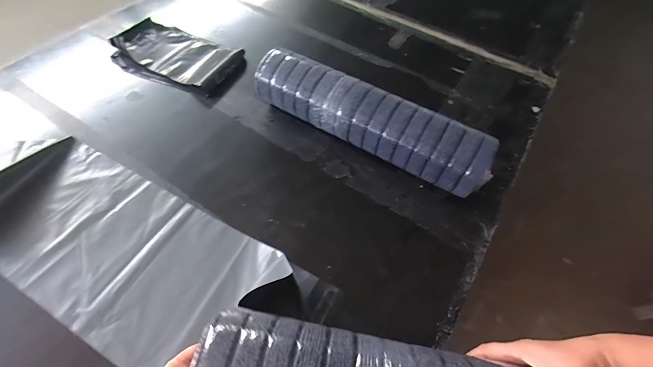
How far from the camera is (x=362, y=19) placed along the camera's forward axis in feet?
3.479

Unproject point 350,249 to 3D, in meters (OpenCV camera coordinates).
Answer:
(0.044, 0.120, 0.568)

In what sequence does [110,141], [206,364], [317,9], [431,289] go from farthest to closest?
[317,9], [110,141], [431,289], [206,364]

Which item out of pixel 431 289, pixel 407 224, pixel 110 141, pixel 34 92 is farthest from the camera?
pixel 34 92

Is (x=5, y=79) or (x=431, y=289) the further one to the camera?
(x=5, y=79)

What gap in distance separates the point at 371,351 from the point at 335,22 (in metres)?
1.093

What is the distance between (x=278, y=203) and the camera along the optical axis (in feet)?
2.031

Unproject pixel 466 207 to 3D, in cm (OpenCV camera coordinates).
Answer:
(27.9, 4.8, 62.0)

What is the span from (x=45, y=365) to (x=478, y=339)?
1383 millimetres

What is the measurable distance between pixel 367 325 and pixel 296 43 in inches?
34.26

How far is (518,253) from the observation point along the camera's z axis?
5.541 ft

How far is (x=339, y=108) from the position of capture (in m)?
0.635

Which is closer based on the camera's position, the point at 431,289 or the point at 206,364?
the point at 206,364

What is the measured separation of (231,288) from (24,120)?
2.198 feet

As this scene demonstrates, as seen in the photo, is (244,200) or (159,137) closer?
(244,200)

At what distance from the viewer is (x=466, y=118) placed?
82.7 cm

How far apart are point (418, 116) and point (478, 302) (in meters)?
1.093

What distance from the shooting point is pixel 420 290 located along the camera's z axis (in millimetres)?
538

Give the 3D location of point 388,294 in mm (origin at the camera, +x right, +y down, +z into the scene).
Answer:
(107, 191, 536)

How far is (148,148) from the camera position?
0.687m

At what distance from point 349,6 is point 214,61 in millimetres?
546

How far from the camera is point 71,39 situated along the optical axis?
2.998ft

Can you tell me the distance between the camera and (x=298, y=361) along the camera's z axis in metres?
0.325
